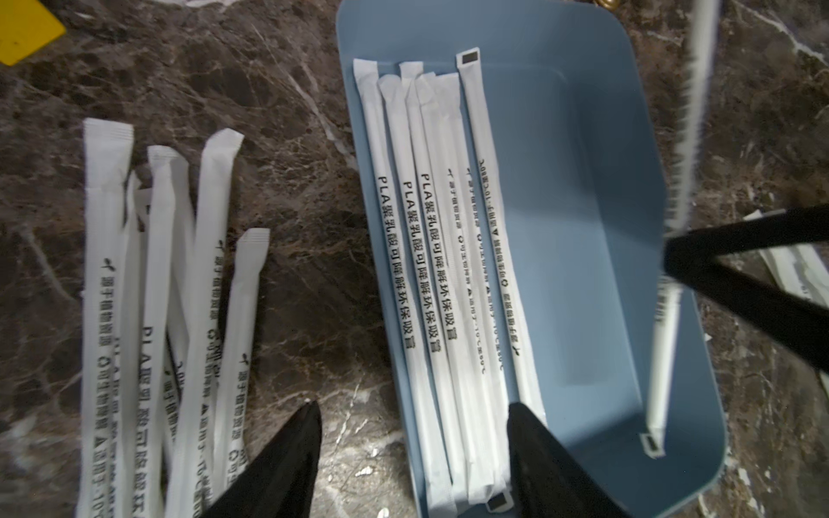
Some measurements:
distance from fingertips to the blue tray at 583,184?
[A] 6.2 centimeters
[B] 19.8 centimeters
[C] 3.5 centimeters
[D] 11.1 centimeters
[B] 19.8 centimeters
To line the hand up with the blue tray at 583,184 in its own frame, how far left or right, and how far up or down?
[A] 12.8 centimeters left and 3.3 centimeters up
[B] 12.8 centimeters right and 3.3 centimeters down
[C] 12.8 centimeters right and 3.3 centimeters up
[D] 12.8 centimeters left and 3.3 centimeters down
[C] 12.8 centimeters right and 3.3 centimeters up
